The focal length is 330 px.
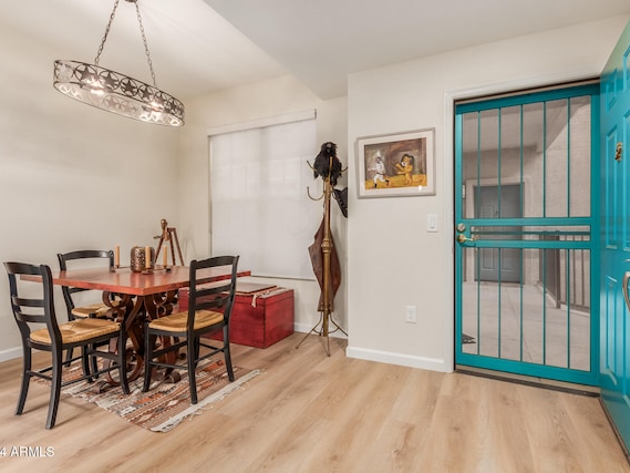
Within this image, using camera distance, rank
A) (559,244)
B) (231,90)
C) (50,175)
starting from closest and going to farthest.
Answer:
(559,244) → (50,175) → (231,90)

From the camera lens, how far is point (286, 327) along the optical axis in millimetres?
3432

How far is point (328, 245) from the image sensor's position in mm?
2986

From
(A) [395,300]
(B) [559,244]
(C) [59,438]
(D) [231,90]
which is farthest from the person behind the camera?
(D) [231,90]

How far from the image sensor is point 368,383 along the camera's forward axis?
91.3 inches

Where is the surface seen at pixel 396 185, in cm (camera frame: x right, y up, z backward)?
(67, 42, -263)

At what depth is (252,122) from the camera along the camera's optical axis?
3794 millimetres

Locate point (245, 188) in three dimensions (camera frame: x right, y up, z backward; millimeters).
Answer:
(-823, 567, -3925)

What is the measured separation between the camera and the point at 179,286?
2.02m

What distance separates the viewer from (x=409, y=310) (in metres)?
2.59

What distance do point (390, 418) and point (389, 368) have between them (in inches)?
28.2

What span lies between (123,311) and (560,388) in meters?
3.02

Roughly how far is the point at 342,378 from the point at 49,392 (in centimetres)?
200

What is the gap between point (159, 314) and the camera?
8.27ft

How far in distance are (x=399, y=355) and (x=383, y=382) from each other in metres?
0.37

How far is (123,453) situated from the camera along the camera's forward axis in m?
1.62

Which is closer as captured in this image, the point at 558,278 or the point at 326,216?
the point at 558,278

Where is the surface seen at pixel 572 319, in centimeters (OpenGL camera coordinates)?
(185, -59, -224)

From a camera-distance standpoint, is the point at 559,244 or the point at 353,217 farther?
the point at 353,217

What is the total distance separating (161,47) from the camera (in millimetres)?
3053

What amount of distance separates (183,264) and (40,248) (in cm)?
143

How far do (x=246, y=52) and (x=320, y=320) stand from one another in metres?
2.74
